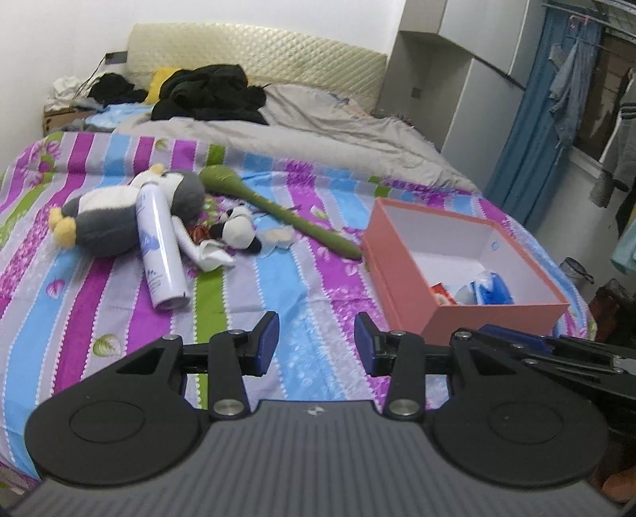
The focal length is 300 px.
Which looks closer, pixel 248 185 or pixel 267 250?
pixel 267 250

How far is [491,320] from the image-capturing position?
0.377 metres

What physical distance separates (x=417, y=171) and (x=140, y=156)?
92.5 cm

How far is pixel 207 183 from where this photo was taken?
0.681 meters

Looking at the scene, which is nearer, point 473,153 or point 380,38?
point 380,38

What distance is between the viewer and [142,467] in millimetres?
35

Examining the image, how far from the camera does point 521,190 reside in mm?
2070

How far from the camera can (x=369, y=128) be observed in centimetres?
117.0

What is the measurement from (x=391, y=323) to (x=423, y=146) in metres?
1.108

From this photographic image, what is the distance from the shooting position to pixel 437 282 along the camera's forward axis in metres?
0.593

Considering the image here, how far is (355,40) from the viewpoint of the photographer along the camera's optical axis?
181.4 cm

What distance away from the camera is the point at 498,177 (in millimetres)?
2296

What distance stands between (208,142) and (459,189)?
91.6 centimetres

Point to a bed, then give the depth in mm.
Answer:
(302,278), 518 mm

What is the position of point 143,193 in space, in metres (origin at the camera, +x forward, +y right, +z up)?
(0.432, -0.291, 0.095)

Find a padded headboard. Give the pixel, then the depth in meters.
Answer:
(258,52), 1.662 meters

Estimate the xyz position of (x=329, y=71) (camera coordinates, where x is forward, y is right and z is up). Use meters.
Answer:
(1.847, 0.088, 1.273)

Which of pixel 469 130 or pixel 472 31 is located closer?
pixel 472 31

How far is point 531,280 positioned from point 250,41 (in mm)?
2035
